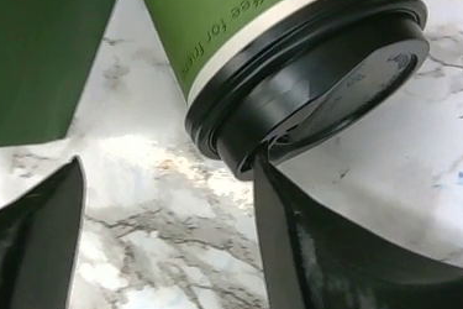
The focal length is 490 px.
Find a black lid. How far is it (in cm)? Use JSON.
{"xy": [330, 61], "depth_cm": 13.0}
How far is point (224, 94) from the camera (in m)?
0.14
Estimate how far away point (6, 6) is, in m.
0.19
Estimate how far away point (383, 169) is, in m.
0.20
